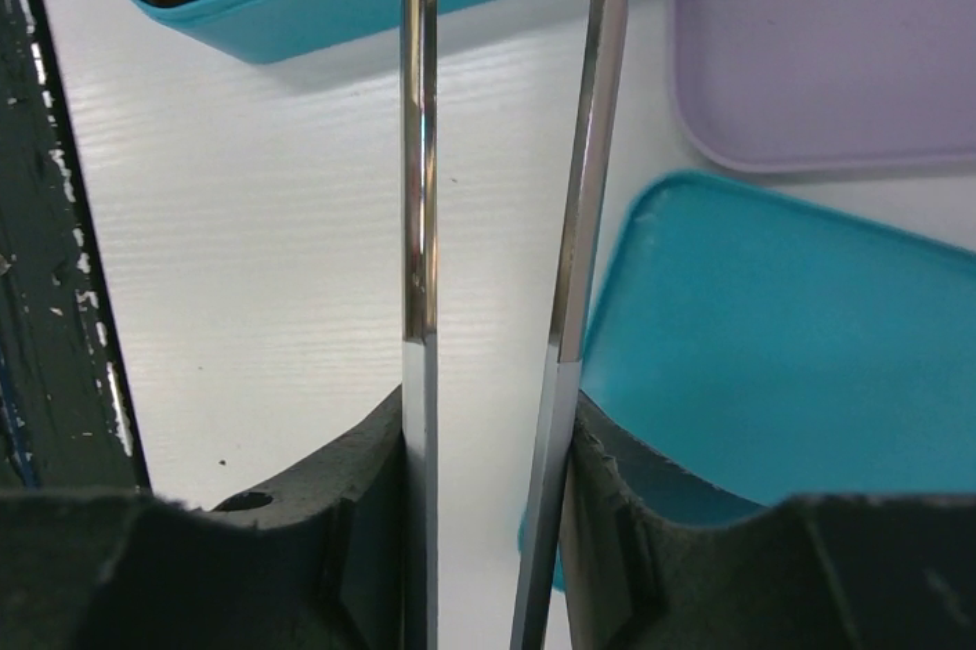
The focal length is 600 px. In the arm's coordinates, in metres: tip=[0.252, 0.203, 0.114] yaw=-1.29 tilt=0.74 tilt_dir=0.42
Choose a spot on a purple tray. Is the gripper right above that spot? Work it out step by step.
Purple tray: pixel (835, 76)
Going straight down, the gripper lands at: (520, 320)
Offset right in the image ≈ 0.116 m
Offset up in the image ≈ 0.095 m
Image right, in the arm's axes = (cos(yaw), sin(yaw)) = (cos(-1.29), sin(-1.29)) = (0.277, -0.961)
Image up, in the arm's axes = (-sin(yaw), cos(yaw)) = (0.961, 0.277)
Move = offset right * image right + offset up * image up = 0.116 * (0.277, -0.961) + 0.095 * (0.961, 0.277) = (0.123, -0.085) m
New position = tip + move = (0.252, 0.203) + (0.123, -0.085) = (0.375, 0.118) m
Distance to move = sqrt(0.123^2 + (-0.085)^2) = 0.150 m
Lined up (within 0.02 m)? 0.150 >= 0.02, so no
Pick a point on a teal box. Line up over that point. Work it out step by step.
Teal box: pixel (266, 24)
Going straight down, the gripper lands at: (520, 320)
Offset right in the image ≈ -0.090 m
Offset up in the image ≈ 0.111 m
Image right, in the arm's axes = (cos(yaw), sin(yaw)) = (cos(-1.29), sin(-1.29)) = (0.277, -0.961)
Image up, in the arm's axes = (-sin(yaw), cos(yaw)) = (0.961, 0.277)
Move = offset right * image right + offset up * image up = -0.090 * (0.277, -0.961) + 0.111 * (0.961, 0.277) = (0.082, 0.117) m
New position = tip + move = (0.252, 0.203) + (0.082, 0.117) = (0.334, 0.320) m
Distance to move = sqrt(0.082^2 + 0.117^2) = 0.143 m
Already lined up (within 0.02 m)? 0.143 >= 0.02, so no
